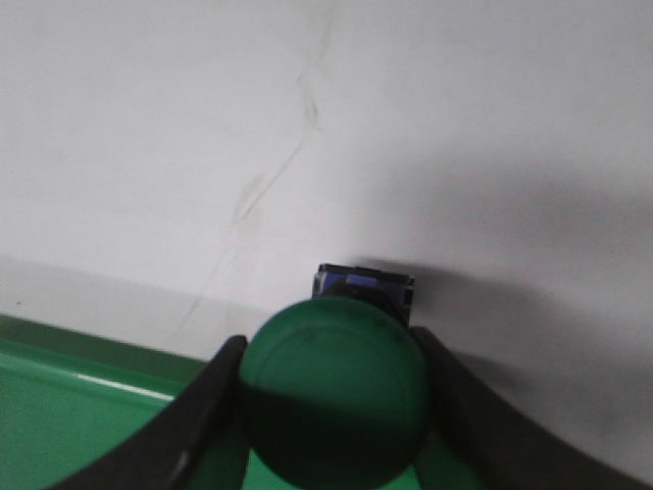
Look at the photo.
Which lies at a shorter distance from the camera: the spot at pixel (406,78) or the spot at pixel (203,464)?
spot at pixel (203,464)
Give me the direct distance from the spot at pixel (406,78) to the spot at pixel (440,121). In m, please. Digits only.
0.021
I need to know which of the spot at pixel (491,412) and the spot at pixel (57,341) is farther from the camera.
spot at pixel (57,341)
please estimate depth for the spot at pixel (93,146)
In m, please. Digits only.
0.205
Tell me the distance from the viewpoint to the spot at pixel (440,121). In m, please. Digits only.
0.186
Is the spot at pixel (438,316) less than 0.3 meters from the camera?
yes
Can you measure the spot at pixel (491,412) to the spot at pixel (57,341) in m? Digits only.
0.174
